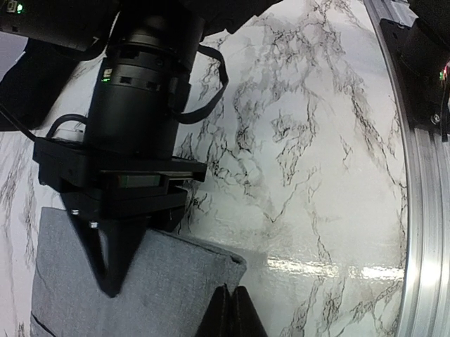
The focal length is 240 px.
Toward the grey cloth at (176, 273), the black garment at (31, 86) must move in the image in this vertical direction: down.
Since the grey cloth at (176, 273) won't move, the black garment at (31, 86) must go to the right in the image to meet it.
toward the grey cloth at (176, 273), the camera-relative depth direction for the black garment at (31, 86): closer
